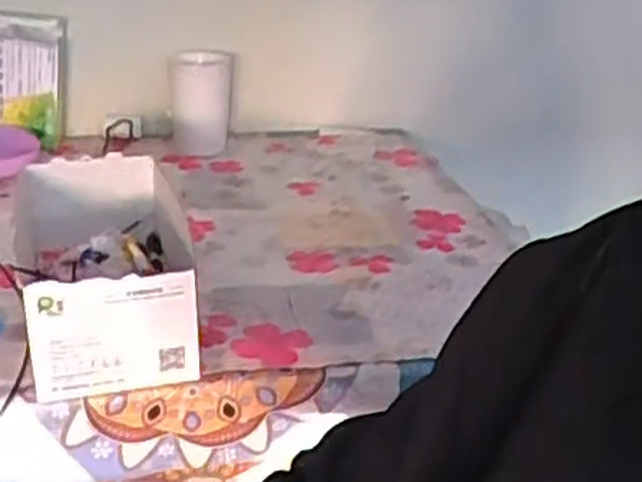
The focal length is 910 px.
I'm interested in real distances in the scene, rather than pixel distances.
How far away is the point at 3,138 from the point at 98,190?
0.329m

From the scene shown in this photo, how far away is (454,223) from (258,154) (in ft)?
0.979

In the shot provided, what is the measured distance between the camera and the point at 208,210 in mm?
971

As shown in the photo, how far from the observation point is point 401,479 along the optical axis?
0.307m

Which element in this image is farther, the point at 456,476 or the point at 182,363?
the point at 182,363

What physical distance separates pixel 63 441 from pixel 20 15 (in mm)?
555

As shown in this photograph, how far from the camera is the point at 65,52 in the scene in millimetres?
1139

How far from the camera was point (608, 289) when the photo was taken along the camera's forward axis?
265 mm

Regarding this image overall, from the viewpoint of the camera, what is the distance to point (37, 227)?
84.5cm

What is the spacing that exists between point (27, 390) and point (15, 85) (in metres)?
0.505

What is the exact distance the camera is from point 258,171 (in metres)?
1.088

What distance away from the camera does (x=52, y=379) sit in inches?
25.61

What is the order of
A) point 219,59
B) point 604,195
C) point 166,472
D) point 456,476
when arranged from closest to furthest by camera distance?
point 456,476
point 166,472
point 219,59
point 604,195

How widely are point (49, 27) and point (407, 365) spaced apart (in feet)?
2.029

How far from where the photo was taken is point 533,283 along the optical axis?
0.303 metres

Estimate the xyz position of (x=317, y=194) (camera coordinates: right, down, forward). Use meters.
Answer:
(-0.004, -0.053, 1.035)

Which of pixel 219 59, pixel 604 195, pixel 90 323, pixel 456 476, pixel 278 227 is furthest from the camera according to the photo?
pixel 604 195

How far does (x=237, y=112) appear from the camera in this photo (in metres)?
1.199

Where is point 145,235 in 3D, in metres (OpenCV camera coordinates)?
(-0.171, -0.005, 0.882)

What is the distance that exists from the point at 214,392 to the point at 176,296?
3.54 inches

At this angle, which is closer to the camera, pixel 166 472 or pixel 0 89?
pixel 166 472

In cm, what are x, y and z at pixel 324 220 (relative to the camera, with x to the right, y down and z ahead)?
(0.4, -2.2, 96.7)
